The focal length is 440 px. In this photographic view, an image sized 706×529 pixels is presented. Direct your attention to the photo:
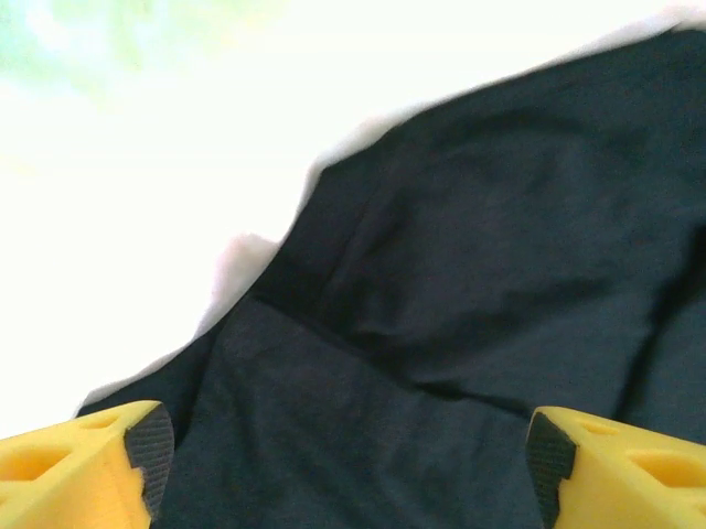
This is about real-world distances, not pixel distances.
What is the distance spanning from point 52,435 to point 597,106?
22.9cm

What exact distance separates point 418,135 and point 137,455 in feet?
0.468

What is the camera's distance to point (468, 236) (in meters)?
0.189

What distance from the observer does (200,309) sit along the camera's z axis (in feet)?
0.520

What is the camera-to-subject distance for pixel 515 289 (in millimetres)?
205

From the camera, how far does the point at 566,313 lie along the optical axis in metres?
0.219

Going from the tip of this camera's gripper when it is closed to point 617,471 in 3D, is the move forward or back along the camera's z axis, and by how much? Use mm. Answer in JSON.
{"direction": "back", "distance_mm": 29}

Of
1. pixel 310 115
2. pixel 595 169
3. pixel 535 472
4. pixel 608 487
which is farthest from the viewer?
pixel 595 169

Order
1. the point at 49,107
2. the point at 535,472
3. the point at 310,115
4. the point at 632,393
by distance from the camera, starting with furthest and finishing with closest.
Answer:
the point at 632,393, the point at 310,115, the point at 49,107, the point at 535,472

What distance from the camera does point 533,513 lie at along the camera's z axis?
23.4 cm

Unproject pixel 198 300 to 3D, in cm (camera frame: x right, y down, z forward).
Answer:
(-5.4, 1.2, 15.8)

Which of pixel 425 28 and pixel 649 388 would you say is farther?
pixel 649 388

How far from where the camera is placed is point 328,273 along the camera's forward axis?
0.171 metres

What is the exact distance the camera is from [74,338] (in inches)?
5.76

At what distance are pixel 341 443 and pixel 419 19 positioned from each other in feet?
0.571

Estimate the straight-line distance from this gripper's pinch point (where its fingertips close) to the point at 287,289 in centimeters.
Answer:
8.0

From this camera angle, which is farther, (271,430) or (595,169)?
(595,169)

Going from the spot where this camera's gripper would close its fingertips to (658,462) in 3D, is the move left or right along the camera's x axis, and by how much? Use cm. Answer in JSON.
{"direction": "right", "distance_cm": 5.1}

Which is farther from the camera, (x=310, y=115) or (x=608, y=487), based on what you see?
(x=310, y=115)

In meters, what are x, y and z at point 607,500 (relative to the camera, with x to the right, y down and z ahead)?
(0.041, 0.036, 0.067)

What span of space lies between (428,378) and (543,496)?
0.109 metres

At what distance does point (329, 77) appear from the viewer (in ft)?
0.513

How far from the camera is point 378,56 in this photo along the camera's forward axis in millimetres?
161

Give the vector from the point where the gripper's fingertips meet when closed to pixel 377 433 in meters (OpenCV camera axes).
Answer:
(0.013, 0.039, 0.098)

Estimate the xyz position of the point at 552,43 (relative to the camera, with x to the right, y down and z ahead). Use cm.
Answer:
(8.9, -9.7, 18.5)

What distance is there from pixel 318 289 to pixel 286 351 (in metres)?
0.027

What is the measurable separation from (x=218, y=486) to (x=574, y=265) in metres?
0.191
